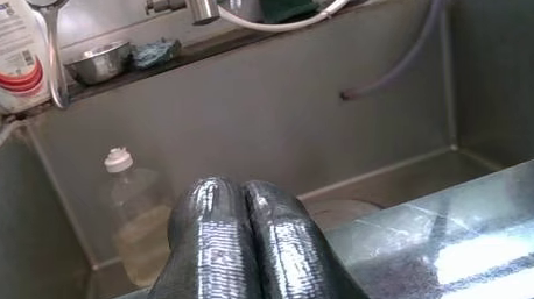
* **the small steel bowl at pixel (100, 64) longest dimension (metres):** 0.074
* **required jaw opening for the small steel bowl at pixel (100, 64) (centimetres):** 3.7
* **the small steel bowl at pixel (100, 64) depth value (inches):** 21.2
